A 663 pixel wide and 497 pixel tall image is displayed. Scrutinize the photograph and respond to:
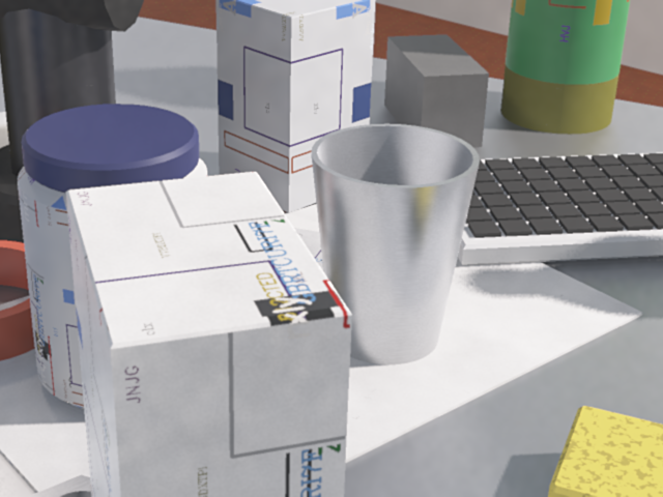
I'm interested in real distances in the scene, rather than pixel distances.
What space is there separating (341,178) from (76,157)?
4.77 inches

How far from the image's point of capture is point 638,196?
28.32 inches

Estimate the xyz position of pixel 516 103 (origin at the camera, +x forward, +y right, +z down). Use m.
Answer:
(0.876, 0.144, -0.113)

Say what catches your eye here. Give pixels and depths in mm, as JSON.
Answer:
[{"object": "keyboard", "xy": [610, 207], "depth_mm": 703}, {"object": "cup", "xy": [393, 231], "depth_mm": 521}, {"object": "block", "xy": [436, 86], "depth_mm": 807}]

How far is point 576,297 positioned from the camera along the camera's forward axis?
0.633 metres

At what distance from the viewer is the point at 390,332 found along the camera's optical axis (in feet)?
1.817

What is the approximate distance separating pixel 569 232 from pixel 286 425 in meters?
0.422

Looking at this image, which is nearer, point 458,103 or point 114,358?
point 114,358

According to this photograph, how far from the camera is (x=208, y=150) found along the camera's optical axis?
0.816 metres

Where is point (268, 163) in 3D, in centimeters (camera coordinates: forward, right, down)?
(71.9, -4.0, -5.5)

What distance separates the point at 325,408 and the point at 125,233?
0.075 metres

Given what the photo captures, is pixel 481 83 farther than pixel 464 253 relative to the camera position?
Yes

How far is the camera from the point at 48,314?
501 mm

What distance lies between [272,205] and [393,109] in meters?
0.571

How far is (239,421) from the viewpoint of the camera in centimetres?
28.0

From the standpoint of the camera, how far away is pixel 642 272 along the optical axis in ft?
2.185

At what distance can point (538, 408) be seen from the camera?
0.538m
